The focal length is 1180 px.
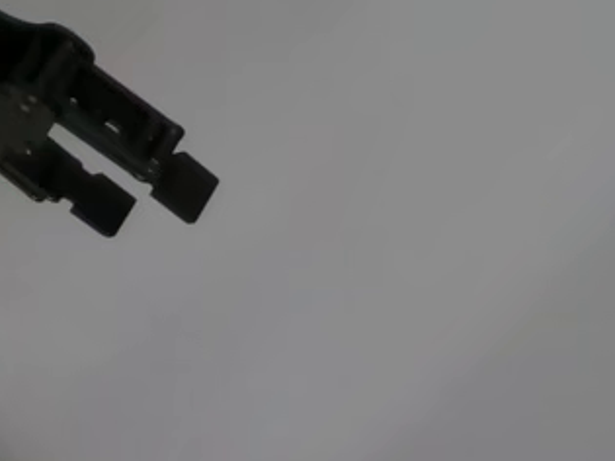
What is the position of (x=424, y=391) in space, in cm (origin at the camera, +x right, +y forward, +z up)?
(5.2, 52.6, -7.2)

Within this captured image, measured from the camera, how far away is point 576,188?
51.5cm

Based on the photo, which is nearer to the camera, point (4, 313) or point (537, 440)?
point (537, 440)

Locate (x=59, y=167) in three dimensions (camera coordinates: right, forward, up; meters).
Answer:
(-0.073, 0.361, 0.019)

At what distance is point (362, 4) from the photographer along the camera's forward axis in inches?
24.31

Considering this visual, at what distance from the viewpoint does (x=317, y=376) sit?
1.843 ft

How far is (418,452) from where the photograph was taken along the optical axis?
1.696 ft

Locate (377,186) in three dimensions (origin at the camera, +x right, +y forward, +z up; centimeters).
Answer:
(3.4, 57.6, 2.2)

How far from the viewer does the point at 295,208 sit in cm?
60.1

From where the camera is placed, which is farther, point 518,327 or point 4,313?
point 4,313

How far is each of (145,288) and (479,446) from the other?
0.725 ft

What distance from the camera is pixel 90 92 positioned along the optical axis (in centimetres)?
32.8

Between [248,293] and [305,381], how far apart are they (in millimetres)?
61

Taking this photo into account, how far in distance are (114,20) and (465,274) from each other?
0.980 feet

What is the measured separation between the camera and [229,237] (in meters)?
0.618

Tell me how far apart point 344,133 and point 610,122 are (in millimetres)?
141

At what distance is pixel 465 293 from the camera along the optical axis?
1.739ft

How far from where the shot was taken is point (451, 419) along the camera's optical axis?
20.21 inches

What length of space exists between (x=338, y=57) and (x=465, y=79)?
79 mm
